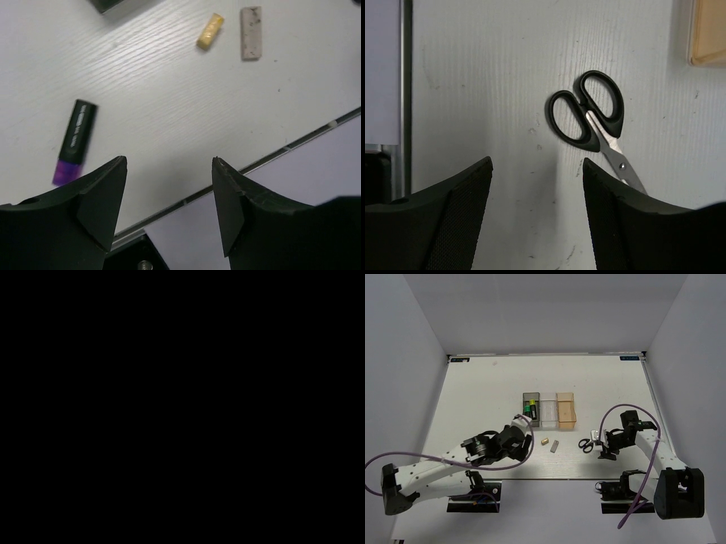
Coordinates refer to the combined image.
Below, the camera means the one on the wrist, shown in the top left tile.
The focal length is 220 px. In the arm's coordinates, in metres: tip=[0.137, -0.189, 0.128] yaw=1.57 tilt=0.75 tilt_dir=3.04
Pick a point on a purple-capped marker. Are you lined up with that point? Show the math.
Purple-capped marker: pixel (75, 140)
Where the gripper would land, going straight down: (163, 137)
Gap right in the image ≈ -0.100 m
Gap up in the image ≈ -0.001 m
Image right, in the arm's axes = (cos(yaw), sin(yaw)) = (cos(1.57), sin(1.57)) = (0.001, 1.000)
Image up, in the arm's axes = (-sin(yaw), cos(yaw)) = (-1.000, 0.001)
Move = gap right * image right + gap up * image up = -0.100 * (0.001, 1.000) + (-0.001) * (-1.000, 0.001) = (0.001, -0.100) m
New position = tip + move = (0.137, -0.189) + (0.001, -0.100) = (0.138, -0.289) m
Length of the move = sqrt(0.001^2 + (-0.100)^2) = 0.100 m
Lined up (within 0.02 m)? 0.100 >= 0.02, so no
